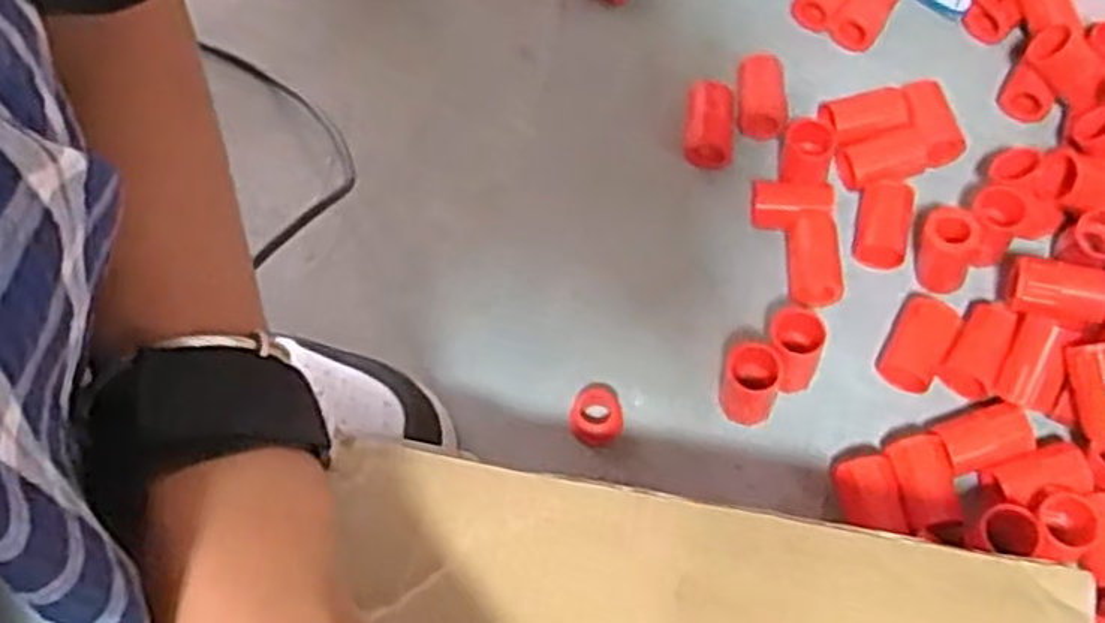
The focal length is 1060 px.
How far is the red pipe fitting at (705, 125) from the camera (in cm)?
54.3
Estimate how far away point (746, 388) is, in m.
0.457
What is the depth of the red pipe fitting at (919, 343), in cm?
47.8
